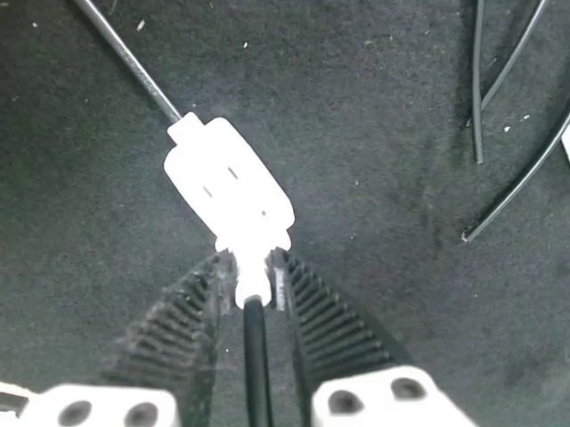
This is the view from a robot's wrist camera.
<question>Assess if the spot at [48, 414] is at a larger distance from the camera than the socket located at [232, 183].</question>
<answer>no</answer>
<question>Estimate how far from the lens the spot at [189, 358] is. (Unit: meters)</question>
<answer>0.086 m.</answer>
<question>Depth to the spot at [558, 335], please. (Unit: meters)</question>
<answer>The camera is 0.217 m from the spot at [558, 335].</answer>
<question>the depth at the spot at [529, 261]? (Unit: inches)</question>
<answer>Roughly 7.7 in.</answer>
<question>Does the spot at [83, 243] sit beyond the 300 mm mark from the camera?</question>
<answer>no</answer>
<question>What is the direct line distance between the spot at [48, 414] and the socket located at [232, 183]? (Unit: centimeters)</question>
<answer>It comes to 9.3 cm.</answer>
